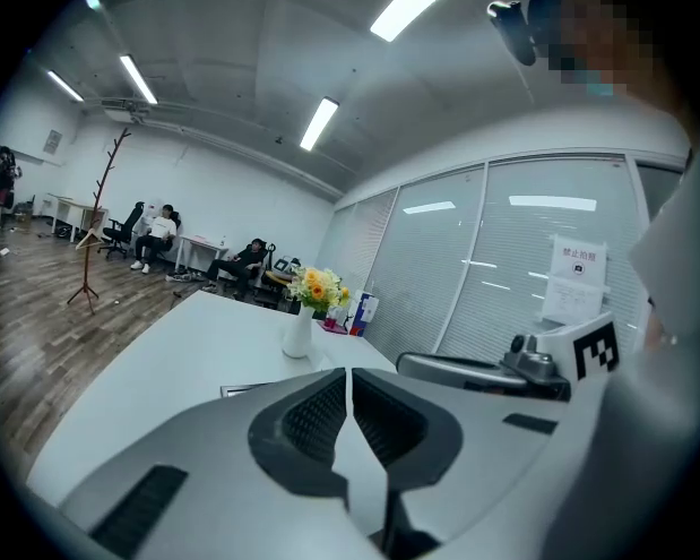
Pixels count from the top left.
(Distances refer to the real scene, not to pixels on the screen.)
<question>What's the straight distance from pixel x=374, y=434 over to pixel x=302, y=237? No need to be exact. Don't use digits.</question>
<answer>Three hundred ninety-nine centimetres</answer>
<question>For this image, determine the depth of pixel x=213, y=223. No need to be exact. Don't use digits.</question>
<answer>Two hundred ninety-one centimetres</answer>
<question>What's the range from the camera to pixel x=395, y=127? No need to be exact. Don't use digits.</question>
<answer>Two hundred twenty-six centimetres</answer>
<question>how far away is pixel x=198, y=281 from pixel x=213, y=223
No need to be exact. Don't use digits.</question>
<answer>One hundred twenty-five centimetres</answer>
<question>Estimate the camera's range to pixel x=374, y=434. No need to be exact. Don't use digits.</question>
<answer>Eight centimetres</answer>
